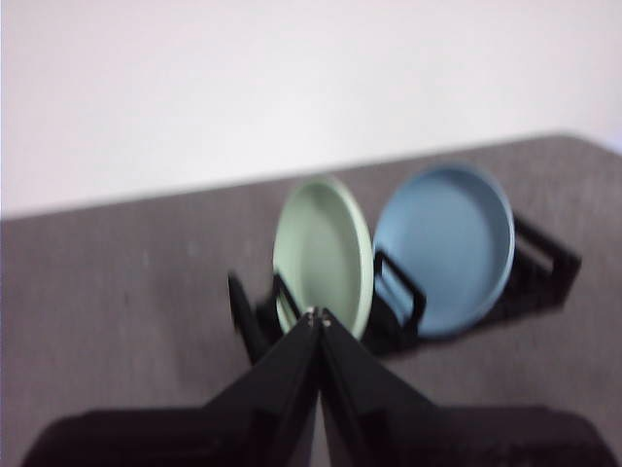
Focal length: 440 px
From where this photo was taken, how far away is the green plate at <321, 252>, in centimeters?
About 47.3 centimeters from the camera.
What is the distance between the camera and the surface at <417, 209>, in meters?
Roughly 0.553 meters from the viewpoint.
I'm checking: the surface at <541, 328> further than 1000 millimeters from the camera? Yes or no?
No
